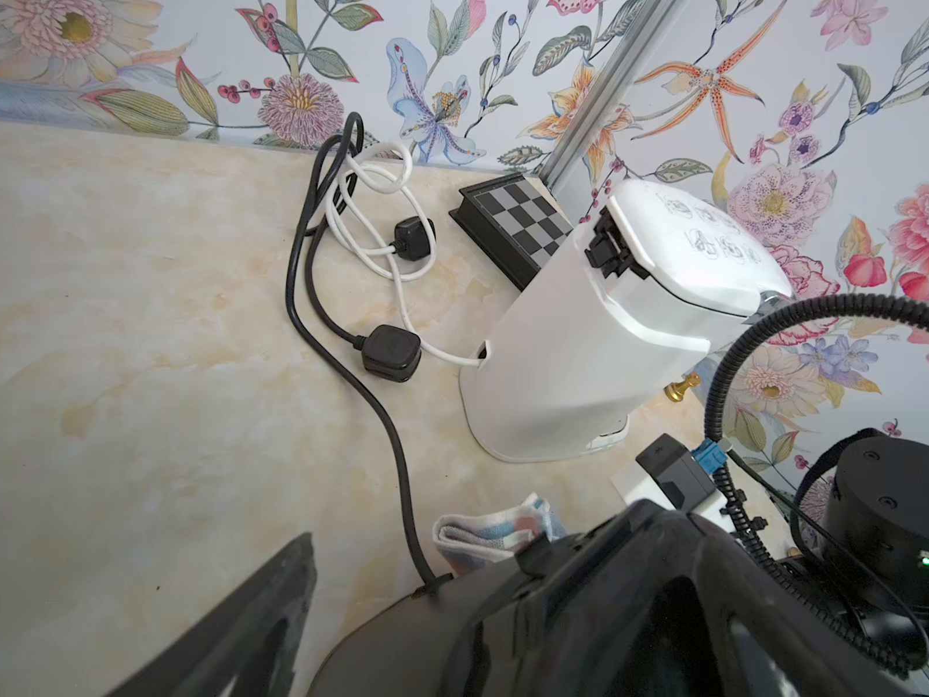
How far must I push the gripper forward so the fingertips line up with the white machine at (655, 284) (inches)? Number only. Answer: 6.1
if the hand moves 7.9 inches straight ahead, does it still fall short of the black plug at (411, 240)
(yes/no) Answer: yes
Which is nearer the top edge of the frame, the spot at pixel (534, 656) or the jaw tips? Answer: the jaw tips
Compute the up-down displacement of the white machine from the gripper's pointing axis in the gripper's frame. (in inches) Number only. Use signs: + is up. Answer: +0.5
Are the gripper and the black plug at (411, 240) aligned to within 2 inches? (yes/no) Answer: no
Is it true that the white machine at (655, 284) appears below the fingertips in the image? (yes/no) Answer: no
